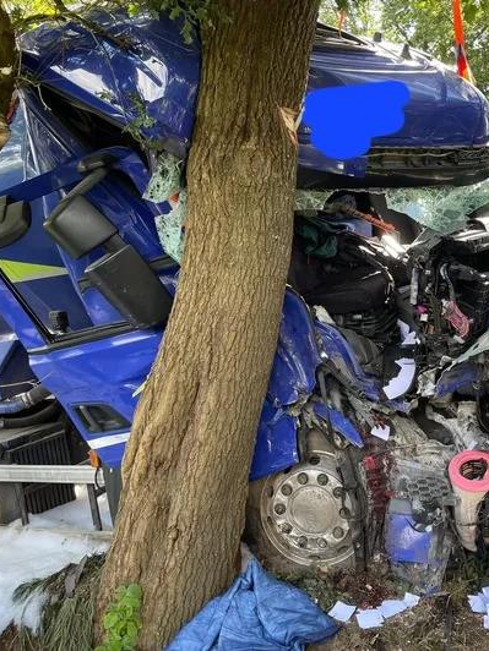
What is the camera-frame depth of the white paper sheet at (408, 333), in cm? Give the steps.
Edge pixels: (399, 319), (405, 345)
Actual size across the view ≈ 16.7 cm
Size in the image = √((405 - 399)² + (345 - 319)²) = 27 px
Focal length ≈ 590 px
Distance from the camera = focal length · actual size / size in the image = 590 · 16.7 / 27 = 364.9 cm
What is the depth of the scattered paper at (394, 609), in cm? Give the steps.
Edge pixels: (381, 614), (404, 601)
Actual size across the view ≈ 13.1 cm
Size in the image = √((404 - 381)² + (614 - 601)²) = 26 px
Distance from the camera = focal length · actual size / size in the image = 590 · 13.1 / 26 = 297.3 cm
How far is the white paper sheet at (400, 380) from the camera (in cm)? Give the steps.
Edge pixels: (411, 358), (390, 400)
Actual size across the view ≈ 26.6 cm
Size in the image = √((411 - 390)² + (400 - 358)²) = 47 px
Distance from the camera = focal length · actual size / size in the image = 590 · 26.6 / 47 = 333.9 cm
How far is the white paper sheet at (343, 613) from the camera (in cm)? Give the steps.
Edge pixels: (332, 606), (351, 617)
Actual size across the view ≈ 10.8 cm
Size in the image = √((351 - 332)² + (617 - 606)²) = 22 px
Distance from the camera = focal length · actual size / size in the image = 590 · 10.8 / 22 = 289.6 cm
